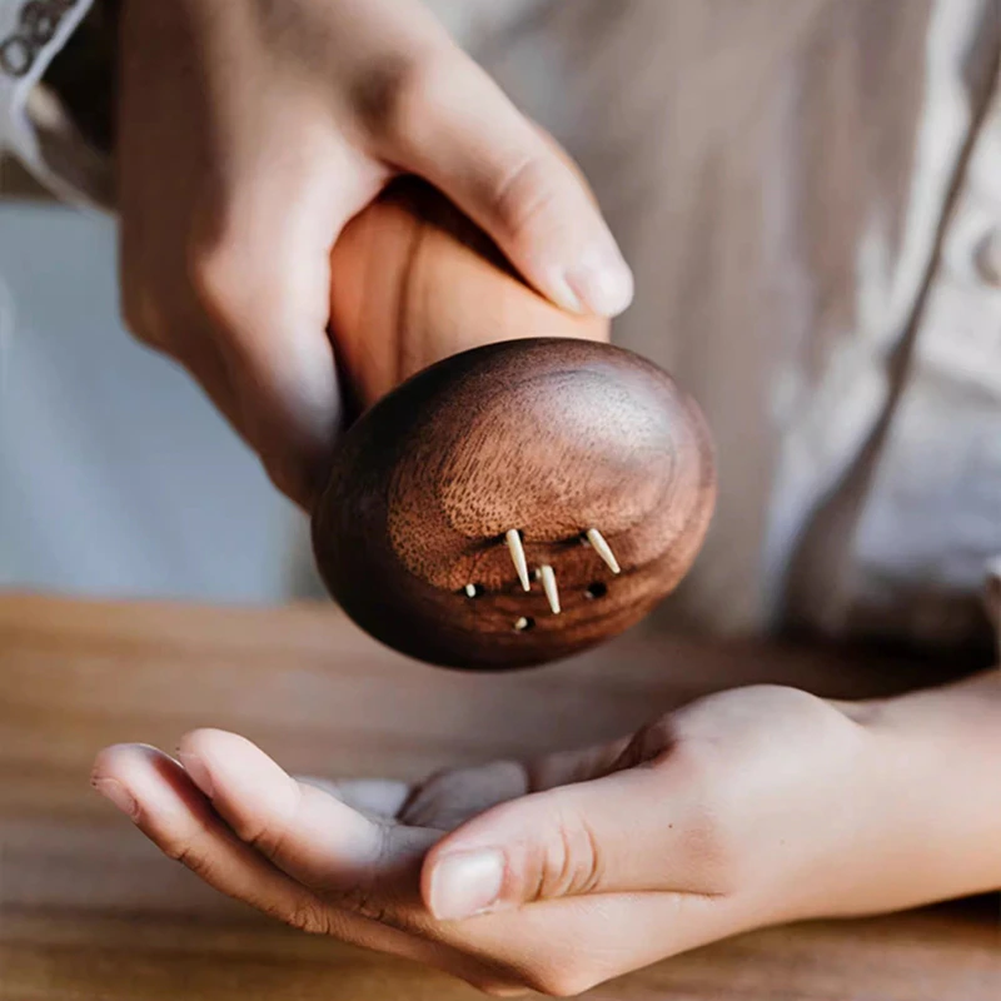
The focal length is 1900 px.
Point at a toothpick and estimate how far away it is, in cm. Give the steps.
Pixel: (518, 557)
Edges: (511, 529), (528, 589)
Apparent size = sqrt((528 - 511)**2 + (589 - 529)**2) = 62 px
Real size ~ 1.0 cm
Distance = focal length * real size / apparent size = 1900 * 1.0 / 62 = 30.6 cm
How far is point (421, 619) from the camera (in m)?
0.324
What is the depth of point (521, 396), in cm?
29.9
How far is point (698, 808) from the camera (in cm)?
32.2
